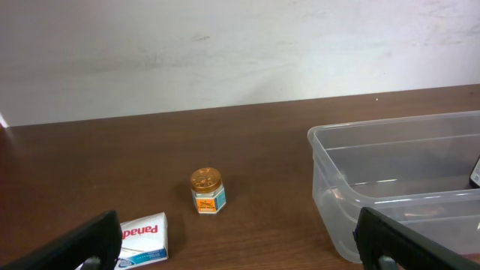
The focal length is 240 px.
Input: Would a gripper entering from the left border of the photo reach the container located at (394, 164) sooner than one entering from the right border?
Output: No
Input: Which side should I shove the container located at (394, 164) from, left or right, so it slides out of the frame across the more distant side edge?
Output: Right
